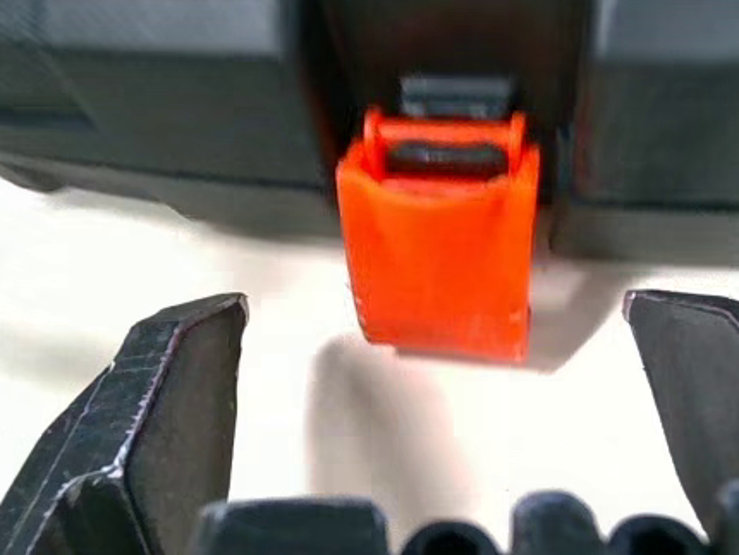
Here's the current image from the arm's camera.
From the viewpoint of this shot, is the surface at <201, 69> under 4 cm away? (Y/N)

N

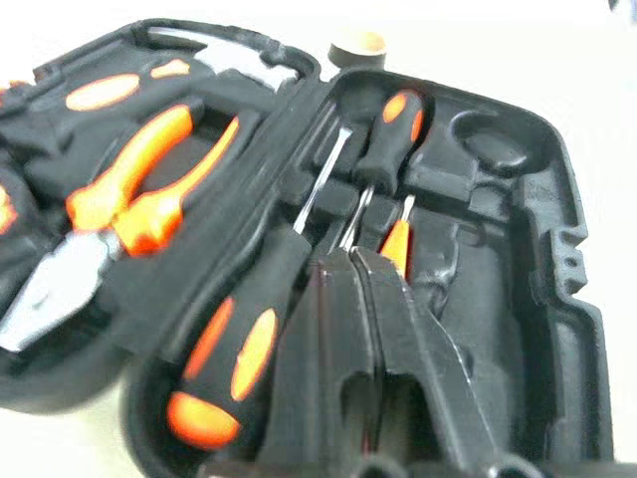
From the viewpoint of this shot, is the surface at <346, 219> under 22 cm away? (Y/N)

Y

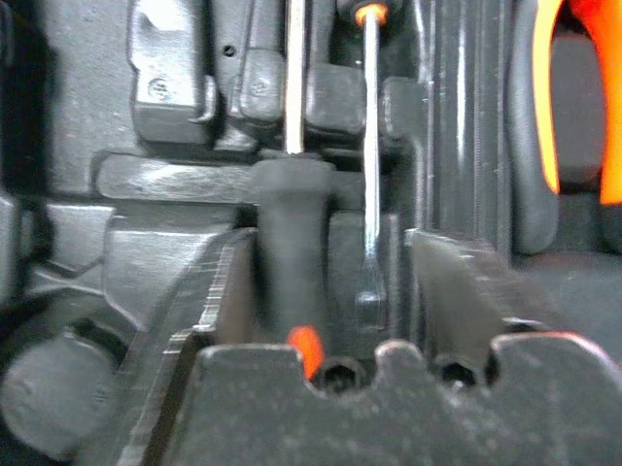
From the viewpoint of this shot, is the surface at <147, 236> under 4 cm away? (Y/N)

N

